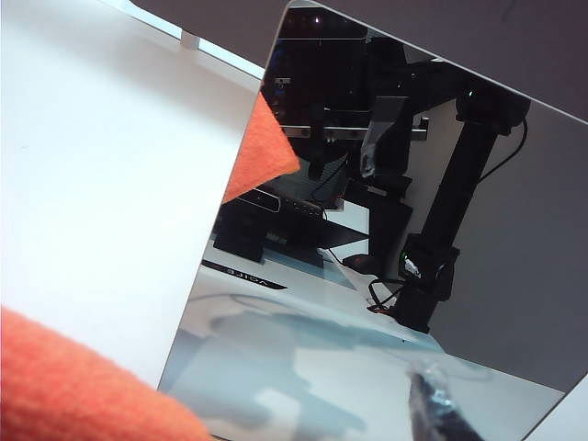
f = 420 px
- Is the spot at [177, 215] at less than 78 cm from the camera? Return JSON.
- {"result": true}
- is the spot at [103, 94] nearer to camera compared to the spot at [35, 160]
Return JSON.
- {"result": false}
- Between the spot at [179, 130] and the spot at [265, 102], which is nearer the lens? Return JSON.
- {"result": "spot at [265, 102]"}
- Looking at this photo, what's the depth of the spot at [98, 343] (cm)? Return JSON.
- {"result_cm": 26.2}
- Estimate the distance from the camera to the spot at [102, 13]. Use cm. Return JSON.
- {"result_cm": 52.7}
- Could you work out the distance between the spot at [98, 343] and the spot at [177, 215] (cm)? Return JSON.
- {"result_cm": 12.2}
